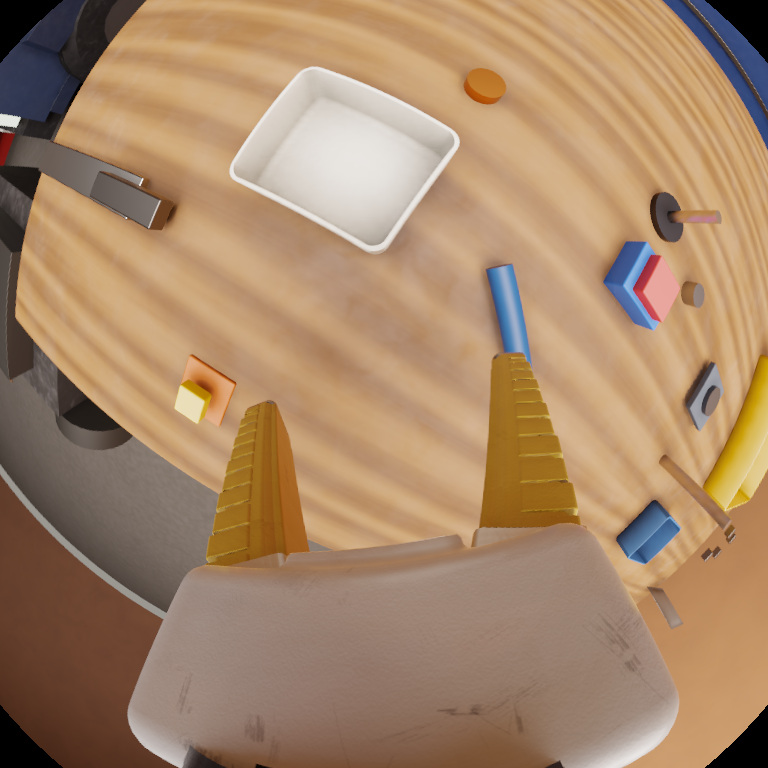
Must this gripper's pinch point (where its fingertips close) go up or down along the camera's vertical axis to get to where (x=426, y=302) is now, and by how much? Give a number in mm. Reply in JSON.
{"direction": "up", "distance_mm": 66}

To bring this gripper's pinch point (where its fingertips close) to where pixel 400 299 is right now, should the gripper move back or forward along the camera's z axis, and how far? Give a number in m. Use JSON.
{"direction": "forward", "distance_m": 0.037}

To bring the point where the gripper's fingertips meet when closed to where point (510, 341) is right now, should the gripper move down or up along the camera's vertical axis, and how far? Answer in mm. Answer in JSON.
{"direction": "up", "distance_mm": 38}

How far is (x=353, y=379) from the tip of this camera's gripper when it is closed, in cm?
6.6

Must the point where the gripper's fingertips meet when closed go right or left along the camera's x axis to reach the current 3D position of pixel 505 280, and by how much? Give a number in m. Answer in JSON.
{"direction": "right", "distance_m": 0.080}

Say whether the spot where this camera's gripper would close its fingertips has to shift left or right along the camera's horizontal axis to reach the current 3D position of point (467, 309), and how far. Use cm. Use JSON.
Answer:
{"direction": "right", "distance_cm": 6.0}

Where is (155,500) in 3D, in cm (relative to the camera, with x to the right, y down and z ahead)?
(-147.5, 75.2, 145.4)

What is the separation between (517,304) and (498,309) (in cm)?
1.4

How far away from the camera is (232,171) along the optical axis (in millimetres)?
130

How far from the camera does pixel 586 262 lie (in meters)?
0.19

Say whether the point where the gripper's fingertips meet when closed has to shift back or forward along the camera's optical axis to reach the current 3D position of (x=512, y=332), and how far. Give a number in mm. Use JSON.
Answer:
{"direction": "forward", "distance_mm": 26}

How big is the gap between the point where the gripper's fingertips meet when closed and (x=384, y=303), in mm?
76

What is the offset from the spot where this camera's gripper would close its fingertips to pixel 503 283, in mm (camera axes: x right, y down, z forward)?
(79, -75, 14)

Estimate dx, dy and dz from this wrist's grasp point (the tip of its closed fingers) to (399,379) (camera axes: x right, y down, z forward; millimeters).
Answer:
(11, -12, 60)

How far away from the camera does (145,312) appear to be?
7.99 inches

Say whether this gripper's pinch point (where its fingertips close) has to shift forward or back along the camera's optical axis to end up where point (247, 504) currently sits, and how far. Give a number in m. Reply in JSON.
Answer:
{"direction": "back", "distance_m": 0.088}

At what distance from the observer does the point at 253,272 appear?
7.72 inches

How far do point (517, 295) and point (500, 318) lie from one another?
20 millimetres

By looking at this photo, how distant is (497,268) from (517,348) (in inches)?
2.27

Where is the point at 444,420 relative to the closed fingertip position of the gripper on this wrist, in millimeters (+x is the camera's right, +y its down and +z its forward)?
(49, 21, 74)
